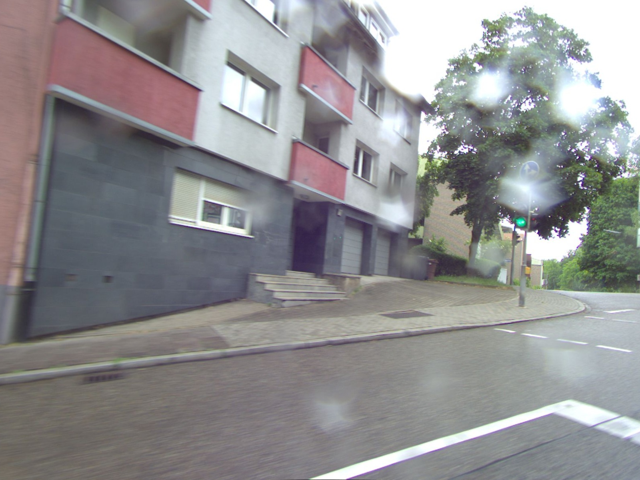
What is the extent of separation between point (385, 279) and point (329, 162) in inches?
192

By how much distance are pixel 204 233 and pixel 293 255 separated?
5.00 metres

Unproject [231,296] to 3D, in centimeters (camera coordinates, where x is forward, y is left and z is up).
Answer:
(1003, 224, -138)

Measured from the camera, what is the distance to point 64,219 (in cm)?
682

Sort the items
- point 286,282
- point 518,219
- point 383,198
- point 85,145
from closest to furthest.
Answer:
point 85,145, point 286,282, point 518,219, point 383,198

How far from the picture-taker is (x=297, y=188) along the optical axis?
11997mm

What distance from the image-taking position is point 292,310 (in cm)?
924

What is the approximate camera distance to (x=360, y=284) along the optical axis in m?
13.4

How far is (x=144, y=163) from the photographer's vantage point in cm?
789

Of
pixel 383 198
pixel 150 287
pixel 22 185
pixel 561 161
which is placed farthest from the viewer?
pixel 561 161

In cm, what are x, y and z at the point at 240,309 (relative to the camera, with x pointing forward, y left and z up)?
(925, 186, -155)

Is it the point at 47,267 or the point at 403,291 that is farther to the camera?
the point at 403,291

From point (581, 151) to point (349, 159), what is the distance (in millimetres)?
10241

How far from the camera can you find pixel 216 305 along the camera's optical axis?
9308mm

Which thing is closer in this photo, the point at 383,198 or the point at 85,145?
the point at 85,145

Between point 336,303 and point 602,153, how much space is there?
577 inches

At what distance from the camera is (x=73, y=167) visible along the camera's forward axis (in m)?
6.90

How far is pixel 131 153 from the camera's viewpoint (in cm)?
771

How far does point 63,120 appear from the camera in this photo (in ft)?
22.0

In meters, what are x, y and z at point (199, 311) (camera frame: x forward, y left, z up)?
(8.84, 2.67, -1.53)

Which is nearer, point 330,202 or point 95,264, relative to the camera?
point 95,264

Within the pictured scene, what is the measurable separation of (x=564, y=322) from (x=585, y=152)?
33.3 feet

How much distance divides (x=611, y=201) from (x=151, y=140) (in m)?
63.2
